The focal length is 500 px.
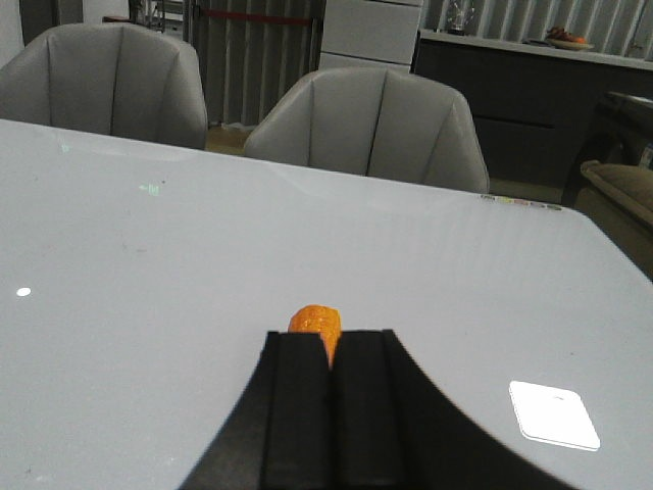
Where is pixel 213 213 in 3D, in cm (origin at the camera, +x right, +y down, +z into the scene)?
(-14.3, -2.5, 65.8)

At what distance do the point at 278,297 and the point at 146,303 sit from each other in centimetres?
12.1

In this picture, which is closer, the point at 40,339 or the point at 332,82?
the point at 40,339

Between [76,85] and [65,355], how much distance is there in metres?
0.962

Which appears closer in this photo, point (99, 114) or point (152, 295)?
point (152, 295)

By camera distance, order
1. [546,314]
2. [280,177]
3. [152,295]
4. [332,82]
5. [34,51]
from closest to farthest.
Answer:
1. [152,295]
2. [546,314]
3. [280,177]
4. [332,82]
5. [34,51]

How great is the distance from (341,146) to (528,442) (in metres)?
0.768

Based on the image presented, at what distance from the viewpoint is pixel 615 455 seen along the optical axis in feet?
1.198

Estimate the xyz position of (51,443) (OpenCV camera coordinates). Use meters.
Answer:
(-0.166, 0.129, 0.310)

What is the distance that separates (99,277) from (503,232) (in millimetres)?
543

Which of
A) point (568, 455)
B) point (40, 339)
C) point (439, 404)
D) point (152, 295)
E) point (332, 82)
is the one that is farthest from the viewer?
point (332, 82)

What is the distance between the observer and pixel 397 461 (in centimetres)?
7.6

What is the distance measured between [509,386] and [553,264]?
0.958 feet

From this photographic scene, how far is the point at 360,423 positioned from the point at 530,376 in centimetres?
40.3

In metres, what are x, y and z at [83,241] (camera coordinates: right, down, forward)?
(-0.258, 0.009, 0.543)

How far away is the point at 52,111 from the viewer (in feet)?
3.785

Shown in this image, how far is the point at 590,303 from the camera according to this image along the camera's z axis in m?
0.573

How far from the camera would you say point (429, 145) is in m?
1.014

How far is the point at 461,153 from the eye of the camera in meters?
0.980

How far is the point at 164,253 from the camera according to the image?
1.782ft

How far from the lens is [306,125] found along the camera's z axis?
103.3 centimetres

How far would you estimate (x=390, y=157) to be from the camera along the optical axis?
1.043 meters

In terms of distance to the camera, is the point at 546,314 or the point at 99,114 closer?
the point at 546,314
